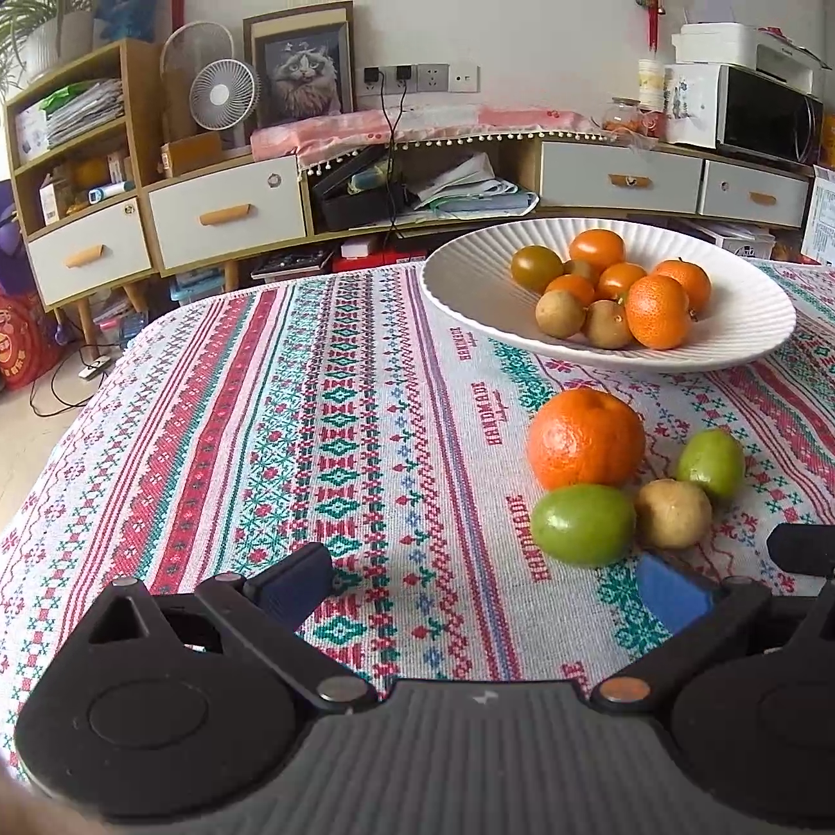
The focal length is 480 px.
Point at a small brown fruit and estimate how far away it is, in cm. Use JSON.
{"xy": [557, 311], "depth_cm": 22.8}
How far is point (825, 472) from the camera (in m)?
0.18
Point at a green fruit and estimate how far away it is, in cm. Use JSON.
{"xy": [582, 526], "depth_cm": 14.1}
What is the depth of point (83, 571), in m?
0.14
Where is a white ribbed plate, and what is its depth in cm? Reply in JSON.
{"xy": [750, 317], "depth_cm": 23.0}
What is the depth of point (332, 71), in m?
0.91
